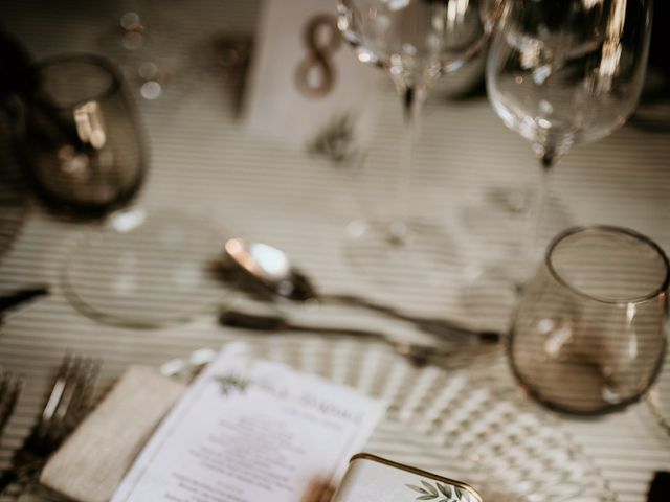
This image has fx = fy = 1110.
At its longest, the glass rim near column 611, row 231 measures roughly 63 millimetres.
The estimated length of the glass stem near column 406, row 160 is 96 millimetres.
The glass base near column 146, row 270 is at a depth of 661 millimetres.
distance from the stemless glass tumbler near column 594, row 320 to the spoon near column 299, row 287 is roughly 172 millimetres
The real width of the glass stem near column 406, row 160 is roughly 8 millimetres.
